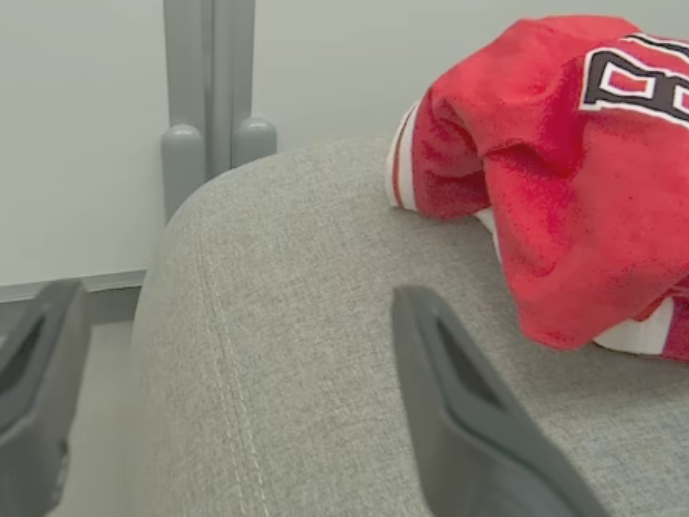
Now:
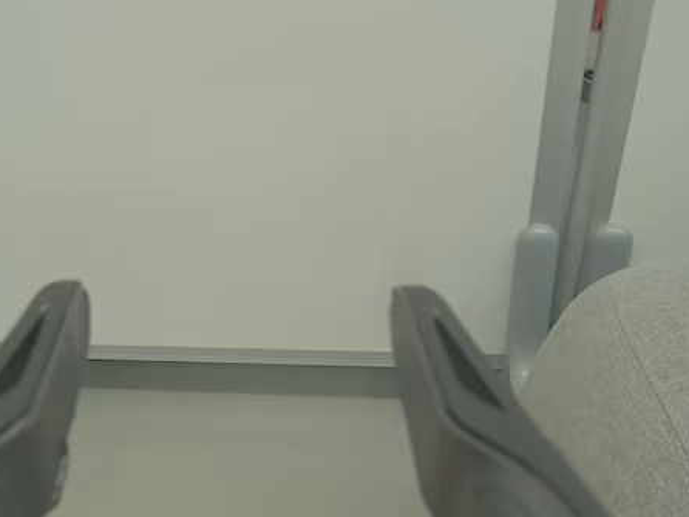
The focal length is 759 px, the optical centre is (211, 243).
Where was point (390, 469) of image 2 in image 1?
hidden
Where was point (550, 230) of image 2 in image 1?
[194, 131]
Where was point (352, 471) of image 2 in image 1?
hidden
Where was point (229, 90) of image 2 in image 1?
out of view
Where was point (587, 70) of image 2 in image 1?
out of view
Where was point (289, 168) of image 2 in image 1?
out of view
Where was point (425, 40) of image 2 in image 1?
out of view
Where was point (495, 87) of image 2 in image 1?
out of view
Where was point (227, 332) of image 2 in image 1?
out of view
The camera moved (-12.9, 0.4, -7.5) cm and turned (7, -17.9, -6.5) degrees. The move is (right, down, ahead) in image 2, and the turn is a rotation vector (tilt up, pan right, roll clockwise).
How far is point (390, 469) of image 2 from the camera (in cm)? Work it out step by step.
Match in image 1: hidden, so can't triangulate
Depth by eye ≈ 77.7 cm
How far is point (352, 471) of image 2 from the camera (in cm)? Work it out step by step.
Match in image 1: hidden, so can't triangulate
Depth by eye ≈ 78.2 cm
